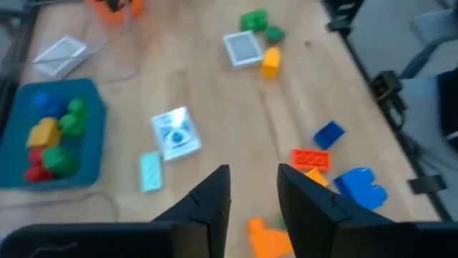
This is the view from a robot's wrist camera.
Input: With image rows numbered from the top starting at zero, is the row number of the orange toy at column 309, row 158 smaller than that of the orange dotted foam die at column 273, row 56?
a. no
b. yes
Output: a
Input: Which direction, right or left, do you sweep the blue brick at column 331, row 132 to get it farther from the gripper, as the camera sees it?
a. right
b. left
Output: a
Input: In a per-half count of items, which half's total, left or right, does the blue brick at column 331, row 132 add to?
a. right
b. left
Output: a
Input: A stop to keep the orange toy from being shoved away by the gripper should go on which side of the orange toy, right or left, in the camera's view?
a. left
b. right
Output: b
